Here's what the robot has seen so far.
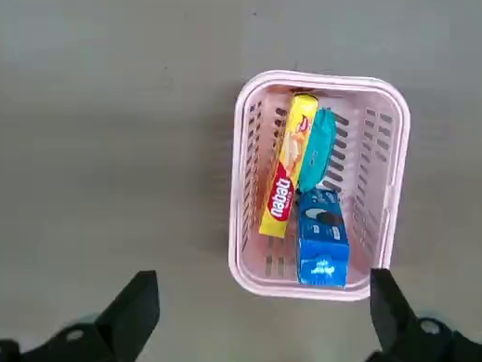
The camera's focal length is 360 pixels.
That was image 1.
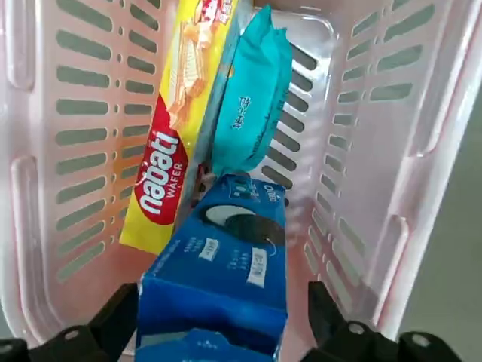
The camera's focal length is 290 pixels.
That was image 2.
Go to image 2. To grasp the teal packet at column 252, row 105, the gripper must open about 2 in.
